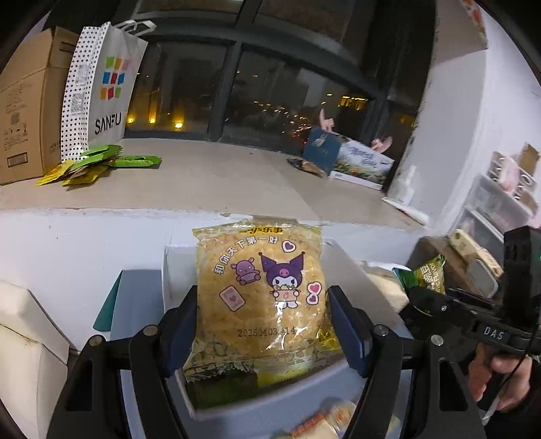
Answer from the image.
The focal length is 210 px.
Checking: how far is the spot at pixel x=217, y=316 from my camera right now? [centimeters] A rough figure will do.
10 cm

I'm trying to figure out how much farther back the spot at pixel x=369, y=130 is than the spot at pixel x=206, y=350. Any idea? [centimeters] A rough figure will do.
77 cm

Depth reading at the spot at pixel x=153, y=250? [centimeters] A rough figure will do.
32 cm

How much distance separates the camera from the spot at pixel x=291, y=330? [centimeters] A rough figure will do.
10 cm

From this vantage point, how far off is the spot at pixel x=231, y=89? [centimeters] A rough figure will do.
64 cm

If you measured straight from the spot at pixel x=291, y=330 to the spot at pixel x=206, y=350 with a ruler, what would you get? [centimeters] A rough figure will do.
5 cm

